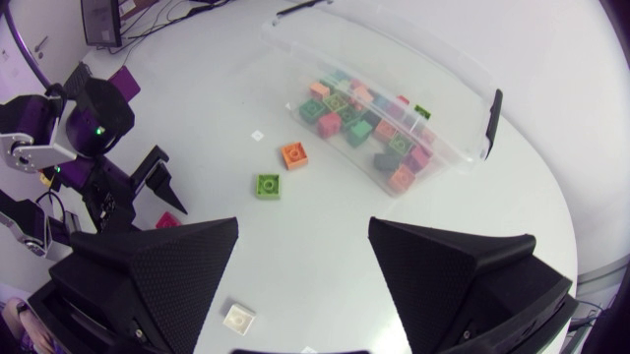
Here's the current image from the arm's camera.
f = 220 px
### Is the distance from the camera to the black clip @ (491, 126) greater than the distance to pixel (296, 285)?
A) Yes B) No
B

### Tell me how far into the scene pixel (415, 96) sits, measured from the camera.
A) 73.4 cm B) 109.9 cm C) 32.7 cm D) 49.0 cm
C

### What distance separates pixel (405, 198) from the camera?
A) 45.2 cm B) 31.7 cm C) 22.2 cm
B

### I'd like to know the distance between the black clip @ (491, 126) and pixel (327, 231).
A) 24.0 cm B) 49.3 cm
A

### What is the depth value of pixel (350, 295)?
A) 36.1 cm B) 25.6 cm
B

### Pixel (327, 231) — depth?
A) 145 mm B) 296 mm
B

